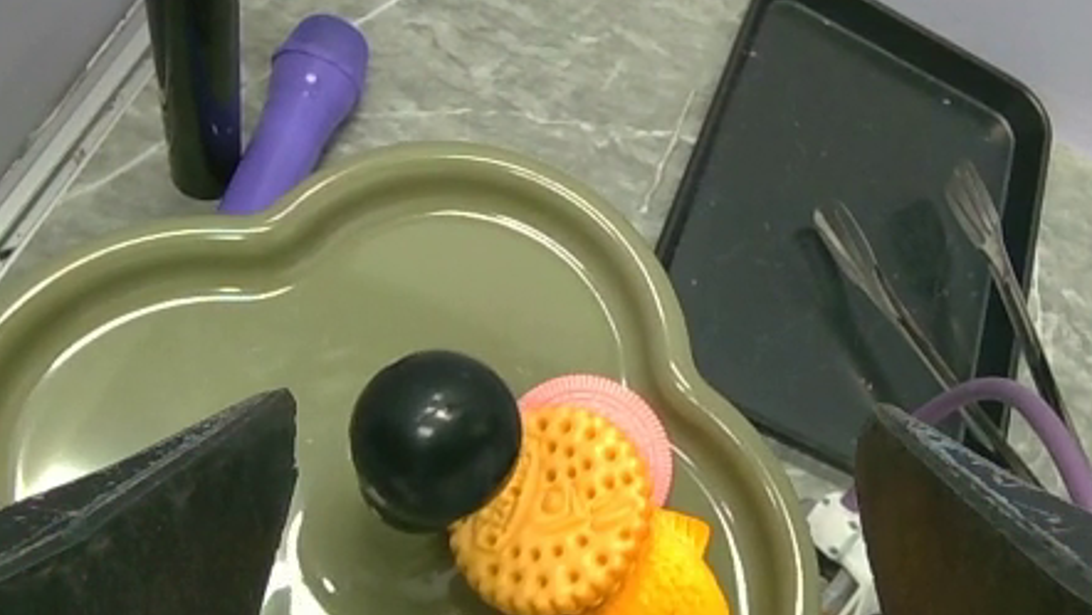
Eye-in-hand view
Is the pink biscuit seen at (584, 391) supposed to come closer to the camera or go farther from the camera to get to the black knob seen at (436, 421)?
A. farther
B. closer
B
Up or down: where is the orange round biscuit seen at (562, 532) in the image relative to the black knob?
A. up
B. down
B
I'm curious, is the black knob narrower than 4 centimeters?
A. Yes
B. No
A
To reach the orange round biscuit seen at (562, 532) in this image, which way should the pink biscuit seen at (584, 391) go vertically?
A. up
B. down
B
